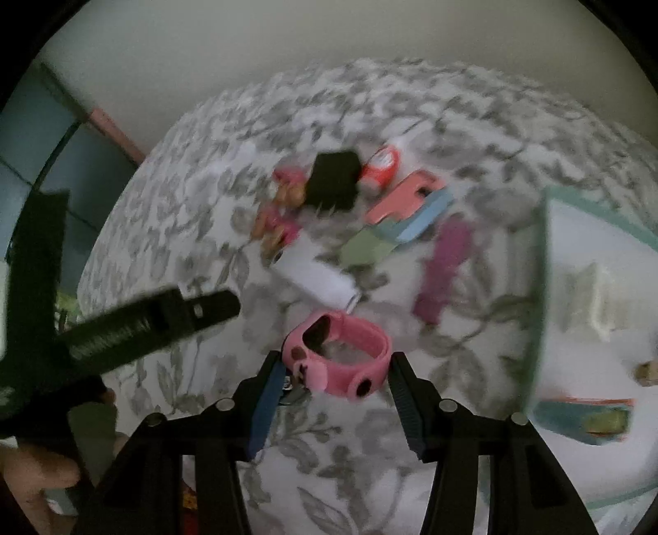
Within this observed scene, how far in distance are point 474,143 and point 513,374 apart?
21.1cm

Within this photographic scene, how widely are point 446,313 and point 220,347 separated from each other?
18.7 cm

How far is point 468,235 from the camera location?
172mm

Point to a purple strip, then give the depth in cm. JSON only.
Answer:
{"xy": [446, 268], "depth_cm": 16.2}

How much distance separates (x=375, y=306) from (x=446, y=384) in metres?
0.073

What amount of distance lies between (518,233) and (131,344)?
0.805ft

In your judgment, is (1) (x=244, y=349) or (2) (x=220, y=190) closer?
(1) (x=244, y=349)

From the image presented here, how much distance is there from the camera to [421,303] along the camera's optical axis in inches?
6.33

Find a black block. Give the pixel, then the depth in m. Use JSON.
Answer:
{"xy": [333, 181], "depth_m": 0.197}

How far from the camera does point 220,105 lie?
0.451m

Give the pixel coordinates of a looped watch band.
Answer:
[343, 362]

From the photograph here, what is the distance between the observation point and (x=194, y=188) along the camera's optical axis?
1.039 feet

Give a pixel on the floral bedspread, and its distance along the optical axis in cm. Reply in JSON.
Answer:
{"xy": [205, 255], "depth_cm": 25.3}

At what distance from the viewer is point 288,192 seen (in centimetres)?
20.6

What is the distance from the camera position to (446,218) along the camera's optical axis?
18.2 cm

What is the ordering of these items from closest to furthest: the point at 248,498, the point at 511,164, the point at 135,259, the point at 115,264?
1. the point at 248,498
2. the point at 511,164
3. the point at 135,259
4. the point at 115,264

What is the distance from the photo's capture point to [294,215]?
229 mm

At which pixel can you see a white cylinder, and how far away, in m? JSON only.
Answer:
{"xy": [316, 279], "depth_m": 0.149}

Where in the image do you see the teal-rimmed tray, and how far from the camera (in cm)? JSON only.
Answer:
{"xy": [543, 288], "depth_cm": 12.4}

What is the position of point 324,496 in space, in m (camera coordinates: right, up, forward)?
(-0.007, -0.149, 0.138)

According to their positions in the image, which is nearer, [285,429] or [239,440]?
[239,440]

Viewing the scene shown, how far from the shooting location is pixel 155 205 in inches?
14.03

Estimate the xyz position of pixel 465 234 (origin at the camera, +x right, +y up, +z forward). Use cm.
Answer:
(10.1, 4.2, 17.2)
